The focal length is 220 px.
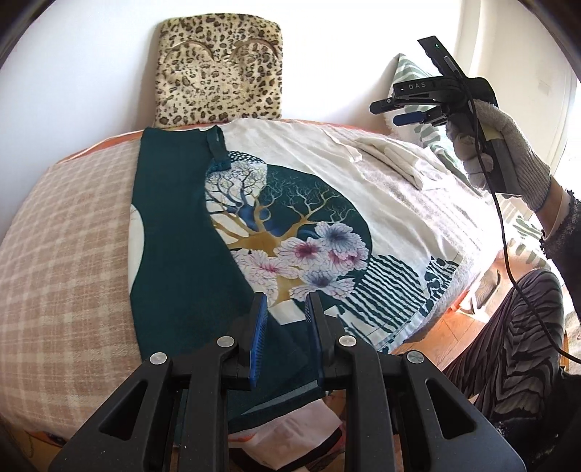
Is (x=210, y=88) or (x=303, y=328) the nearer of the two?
(x=303, y=328)

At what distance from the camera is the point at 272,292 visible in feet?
0.608

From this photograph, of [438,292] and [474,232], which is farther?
[474,232]

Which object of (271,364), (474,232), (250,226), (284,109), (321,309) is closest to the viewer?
(321,309)

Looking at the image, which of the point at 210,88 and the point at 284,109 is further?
the point at 284,109

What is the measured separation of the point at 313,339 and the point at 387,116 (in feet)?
3.301

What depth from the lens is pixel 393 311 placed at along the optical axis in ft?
0.610

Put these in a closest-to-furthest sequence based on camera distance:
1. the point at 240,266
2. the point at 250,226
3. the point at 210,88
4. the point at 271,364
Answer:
1. the point at 271,364
2. the point at 240,266
3. the point at 250,226
4. the point at 210,88

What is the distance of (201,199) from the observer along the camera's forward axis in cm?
25.9

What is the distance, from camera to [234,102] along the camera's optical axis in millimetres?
521

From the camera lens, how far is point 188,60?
0.414m

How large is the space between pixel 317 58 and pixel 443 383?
87.5 centimetres

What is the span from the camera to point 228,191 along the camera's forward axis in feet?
0.927

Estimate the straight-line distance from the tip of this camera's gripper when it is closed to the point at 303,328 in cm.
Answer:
5.0

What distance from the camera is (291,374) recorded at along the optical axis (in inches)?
5.41

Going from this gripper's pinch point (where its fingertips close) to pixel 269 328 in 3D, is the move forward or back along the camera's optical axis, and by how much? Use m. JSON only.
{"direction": "forward", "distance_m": 0.030}

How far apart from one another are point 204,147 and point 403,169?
41.6cm

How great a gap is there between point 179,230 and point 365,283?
0.195m

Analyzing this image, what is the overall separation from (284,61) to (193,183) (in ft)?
1.950

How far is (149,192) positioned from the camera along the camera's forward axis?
257 mm

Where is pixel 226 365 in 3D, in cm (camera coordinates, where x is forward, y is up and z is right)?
(6.7, -4.3, -2.1)

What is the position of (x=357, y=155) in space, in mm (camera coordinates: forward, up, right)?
(426, 177, 149)

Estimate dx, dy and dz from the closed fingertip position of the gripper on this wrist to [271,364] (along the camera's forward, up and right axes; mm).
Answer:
(10, -52, -10)

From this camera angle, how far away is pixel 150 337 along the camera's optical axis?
0.448 ft

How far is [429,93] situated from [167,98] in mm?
586

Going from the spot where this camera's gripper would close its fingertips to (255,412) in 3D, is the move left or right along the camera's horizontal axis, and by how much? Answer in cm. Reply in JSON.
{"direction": "left", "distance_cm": 2.0}

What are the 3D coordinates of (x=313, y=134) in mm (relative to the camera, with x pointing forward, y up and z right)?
(512, 264, 69)
